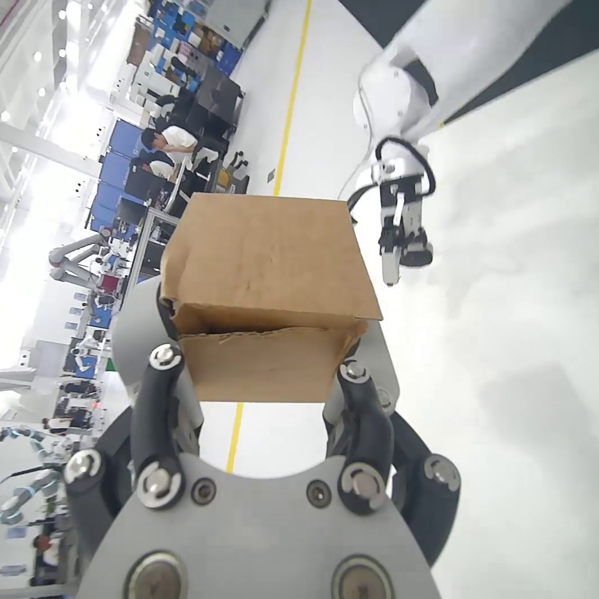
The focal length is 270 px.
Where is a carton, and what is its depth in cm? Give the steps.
Location: (270, 283)
Edges: (160, 297), (377, 301)
Span in pixels = sqrt((377 - 160)^2 + (301 - 297)^2) = 217 px
Physical span: about 8.0 cm
Distance from the camera = focal length * physical span / span in pixels = 270 * 8.0 / 217 = 10.0 cm
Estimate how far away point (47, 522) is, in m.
3.384
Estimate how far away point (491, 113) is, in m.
0.490
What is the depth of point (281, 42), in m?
3.599
